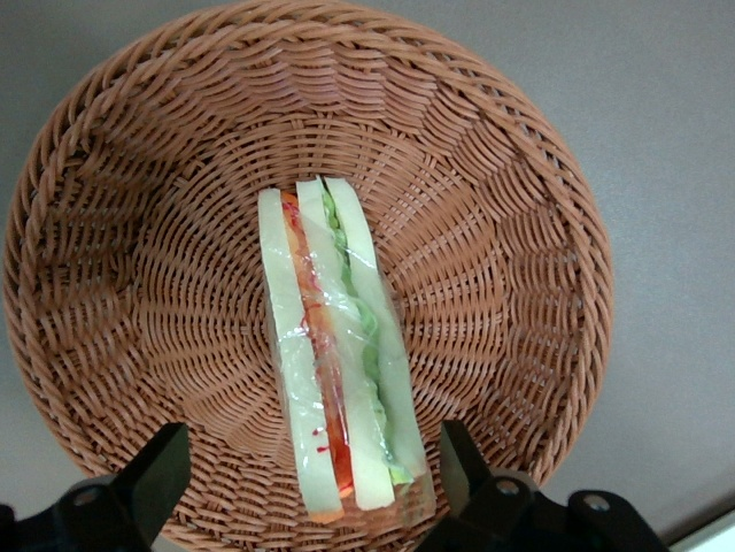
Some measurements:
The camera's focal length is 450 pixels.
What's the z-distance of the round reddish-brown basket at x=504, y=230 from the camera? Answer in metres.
0.23 meters
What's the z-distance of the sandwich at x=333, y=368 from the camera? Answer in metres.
0.16 meters
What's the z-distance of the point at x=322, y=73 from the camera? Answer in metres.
0.20 meters
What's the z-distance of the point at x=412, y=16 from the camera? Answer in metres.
0.22 meters
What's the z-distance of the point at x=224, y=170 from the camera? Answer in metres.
0.23 meters
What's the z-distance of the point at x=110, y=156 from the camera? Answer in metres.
0.21 meters
